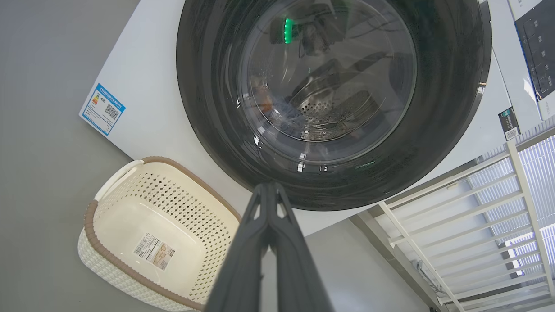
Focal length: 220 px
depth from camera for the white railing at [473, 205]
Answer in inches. Around 46.1 in.
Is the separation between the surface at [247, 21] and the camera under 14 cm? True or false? False.
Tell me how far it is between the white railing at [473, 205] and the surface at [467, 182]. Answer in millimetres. Approximately 174 mm.
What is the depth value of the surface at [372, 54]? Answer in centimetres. The depth is 33.6 cm.
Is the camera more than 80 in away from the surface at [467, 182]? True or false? False.
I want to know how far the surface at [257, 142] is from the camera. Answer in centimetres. Looks like 40.8 cm.
